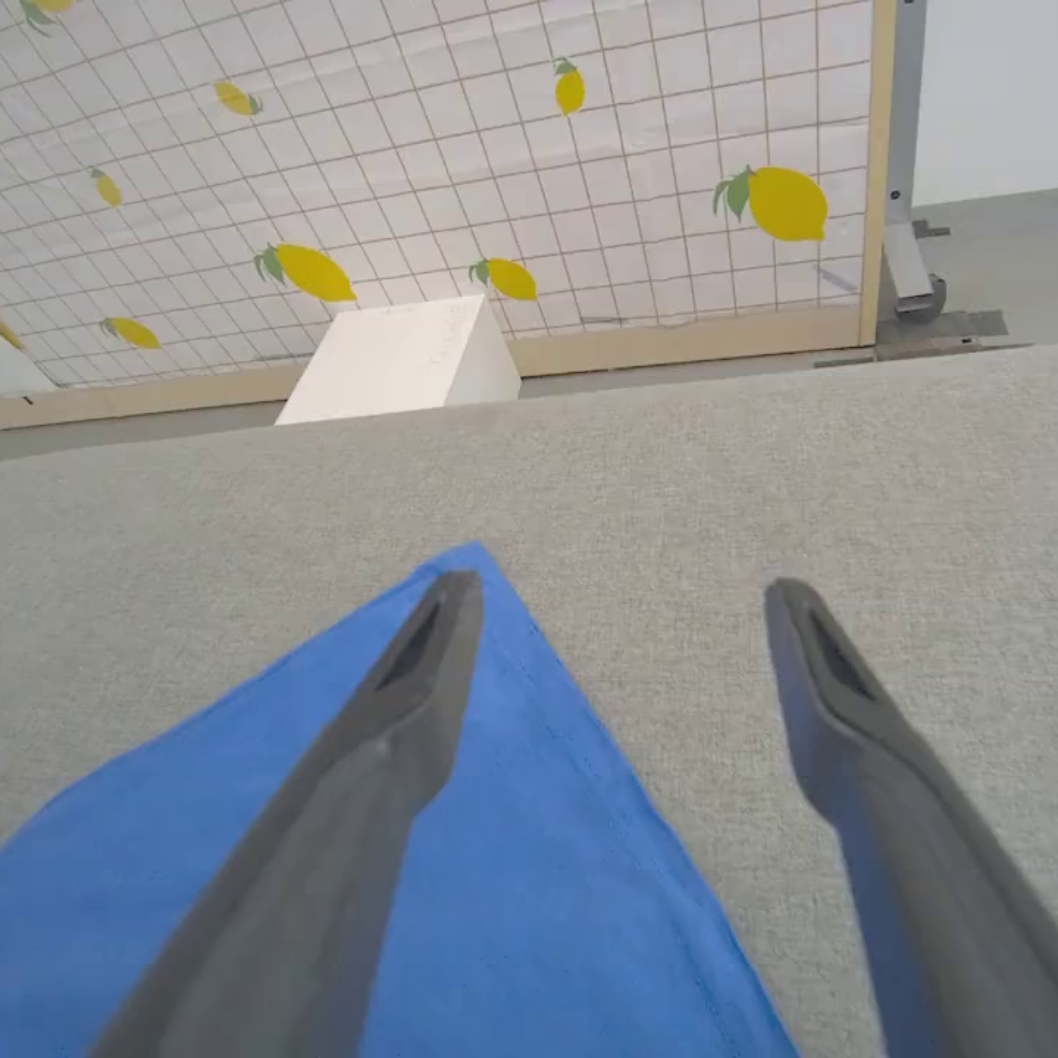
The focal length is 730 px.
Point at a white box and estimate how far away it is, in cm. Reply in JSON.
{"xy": [403, 357], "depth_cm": 88.3}
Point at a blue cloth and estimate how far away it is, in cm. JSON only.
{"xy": [560, 949], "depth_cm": 22.6}
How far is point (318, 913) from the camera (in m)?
0.062
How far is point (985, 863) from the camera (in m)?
0.065
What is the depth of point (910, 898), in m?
0.065
